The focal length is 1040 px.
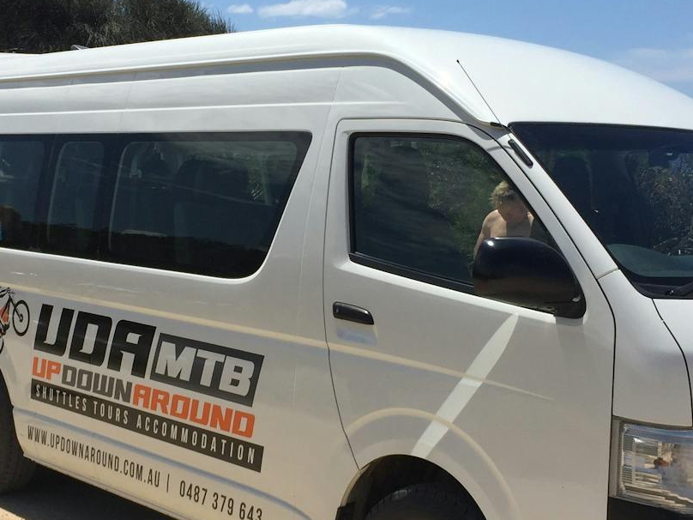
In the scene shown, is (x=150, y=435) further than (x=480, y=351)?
Yes

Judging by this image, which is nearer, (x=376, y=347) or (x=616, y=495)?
(x=616, y=495)

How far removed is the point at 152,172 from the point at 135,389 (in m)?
1.04

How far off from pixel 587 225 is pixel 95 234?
9.16 feet

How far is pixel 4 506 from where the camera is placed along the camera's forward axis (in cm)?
608

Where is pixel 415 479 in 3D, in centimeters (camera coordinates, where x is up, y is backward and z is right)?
(-83, -397, 26)

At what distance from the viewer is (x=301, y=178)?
425cm

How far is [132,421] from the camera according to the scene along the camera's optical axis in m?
4.98

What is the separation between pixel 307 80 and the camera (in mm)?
4322

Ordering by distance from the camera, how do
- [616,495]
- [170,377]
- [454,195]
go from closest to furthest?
[616,495]
[454,195]
[170,377]

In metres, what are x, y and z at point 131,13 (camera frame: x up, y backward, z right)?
(6.03, -25.02, -5.25)

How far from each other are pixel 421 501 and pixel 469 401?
0.44 metres

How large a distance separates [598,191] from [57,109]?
333cm

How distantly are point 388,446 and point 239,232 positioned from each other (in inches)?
47.7

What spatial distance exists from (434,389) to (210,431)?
132 cm

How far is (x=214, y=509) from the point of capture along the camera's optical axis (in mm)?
4600

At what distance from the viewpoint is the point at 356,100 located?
412 centimetres

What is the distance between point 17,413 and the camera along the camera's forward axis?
581 cm

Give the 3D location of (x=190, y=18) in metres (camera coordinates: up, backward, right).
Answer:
(5.91, -25.08, -3.81)

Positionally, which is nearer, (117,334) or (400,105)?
(400,105)

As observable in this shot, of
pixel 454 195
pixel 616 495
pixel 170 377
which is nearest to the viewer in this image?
pixel 616 495

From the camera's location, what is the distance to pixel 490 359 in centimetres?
350

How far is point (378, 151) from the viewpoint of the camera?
4038mm
